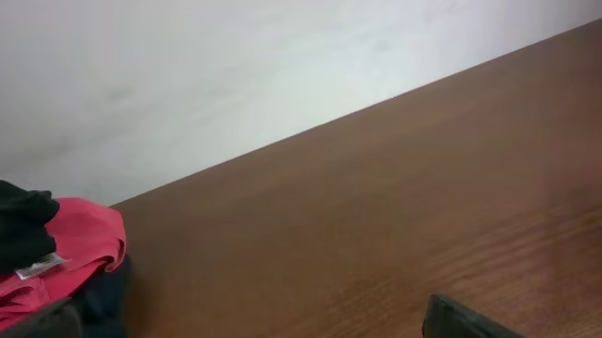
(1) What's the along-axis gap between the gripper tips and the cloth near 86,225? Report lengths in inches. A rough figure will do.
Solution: Around 9 in
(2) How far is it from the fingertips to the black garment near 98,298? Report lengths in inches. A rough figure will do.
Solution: Around 10 in
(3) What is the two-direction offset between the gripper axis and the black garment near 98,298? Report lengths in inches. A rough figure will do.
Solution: Left by 5 in / down by 6 in
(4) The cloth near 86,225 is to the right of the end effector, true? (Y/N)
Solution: N
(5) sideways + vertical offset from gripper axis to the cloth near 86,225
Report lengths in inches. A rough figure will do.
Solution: Left by 7 in / down by 4 in
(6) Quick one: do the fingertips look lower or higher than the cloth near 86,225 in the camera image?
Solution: Lower
